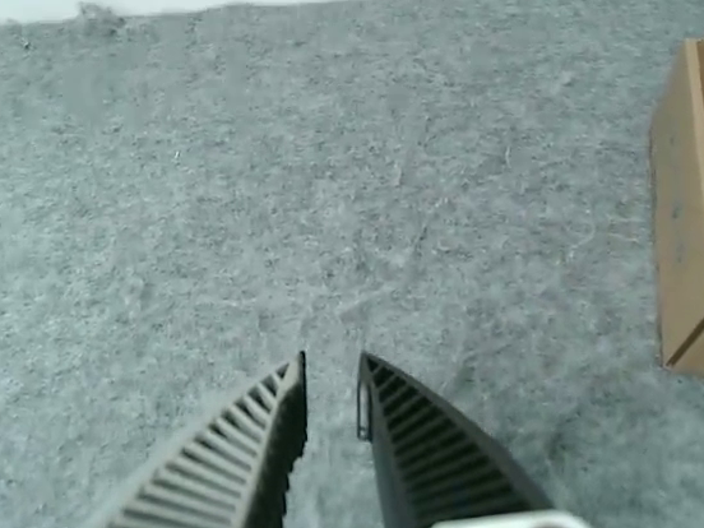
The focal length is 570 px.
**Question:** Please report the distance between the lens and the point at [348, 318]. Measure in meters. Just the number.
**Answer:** 0.254

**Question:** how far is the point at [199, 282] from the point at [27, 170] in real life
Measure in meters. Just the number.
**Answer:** 0.155

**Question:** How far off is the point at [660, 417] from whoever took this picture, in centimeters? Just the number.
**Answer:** 21.5

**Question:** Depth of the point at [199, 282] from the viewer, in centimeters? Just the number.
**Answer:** 27.8

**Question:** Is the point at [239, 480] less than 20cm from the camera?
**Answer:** yes

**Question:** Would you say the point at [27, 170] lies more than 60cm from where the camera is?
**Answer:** no

